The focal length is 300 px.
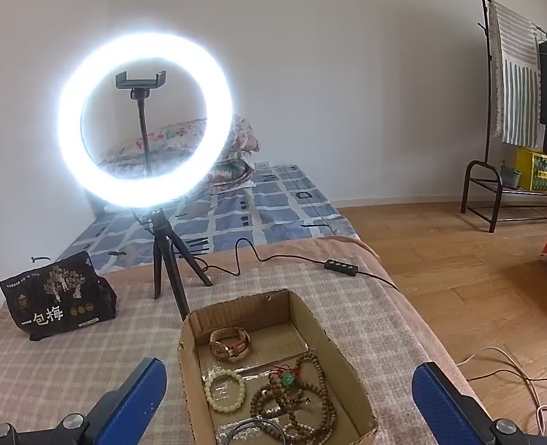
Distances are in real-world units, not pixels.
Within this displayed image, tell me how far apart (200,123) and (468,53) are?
184.9 centimetres

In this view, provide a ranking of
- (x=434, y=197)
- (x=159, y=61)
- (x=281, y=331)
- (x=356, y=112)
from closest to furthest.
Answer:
(x=159, y=61), (x=281, y=331), (x=356, y=112), (x=434, y=197)

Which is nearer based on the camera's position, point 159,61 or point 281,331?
point 159,61

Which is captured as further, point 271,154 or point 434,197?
point 434,197

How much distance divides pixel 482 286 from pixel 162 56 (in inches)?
49.85

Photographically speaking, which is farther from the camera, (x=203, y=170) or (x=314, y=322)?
(x=203, y=170)

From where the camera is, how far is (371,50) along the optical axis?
1518mm

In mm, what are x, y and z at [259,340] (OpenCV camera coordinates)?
(-21, 172, 413)

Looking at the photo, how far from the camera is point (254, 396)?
0.319 metres

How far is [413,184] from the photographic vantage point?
1.866m

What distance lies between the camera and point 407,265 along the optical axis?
46.49 inches

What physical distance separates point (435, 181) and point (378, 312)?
1.768 meters

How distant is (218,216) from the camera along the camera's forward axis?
3.318 feet

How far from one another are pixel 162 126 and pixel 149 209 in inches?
50.66

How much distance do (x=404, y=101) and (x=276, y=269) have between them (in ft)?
5.203

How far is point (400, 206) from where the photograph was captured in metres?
1.847

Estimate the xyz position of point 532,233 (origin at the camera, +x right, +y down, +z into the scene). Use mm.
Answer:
(1654, -20, 1380)

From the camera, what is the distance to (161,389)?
0.098 metres

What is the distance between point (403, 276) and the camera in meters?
1.108

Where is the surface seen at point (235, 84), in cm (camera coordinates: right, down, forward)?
(-21.5, -78.7, 155.1)

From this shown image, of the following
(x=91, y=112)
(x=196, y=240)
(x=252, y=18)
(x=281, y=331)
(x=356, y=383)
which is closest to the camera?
(x=356, y=383)

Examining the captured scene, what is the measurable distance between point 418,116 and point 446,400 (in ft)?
6.553

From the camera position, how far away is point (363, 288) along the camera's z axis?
0.519 meters
